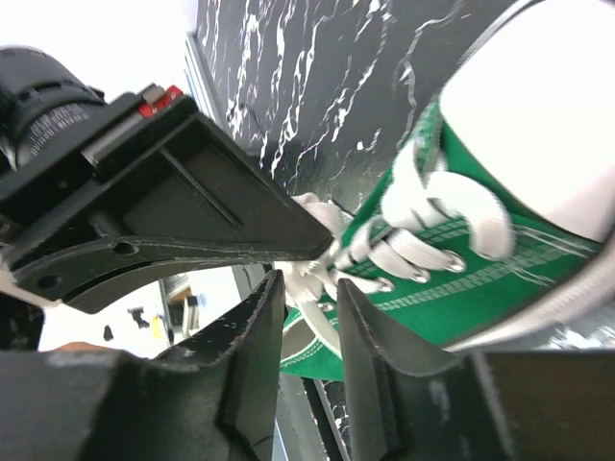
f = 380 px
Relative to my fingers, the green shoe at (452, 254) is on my right.
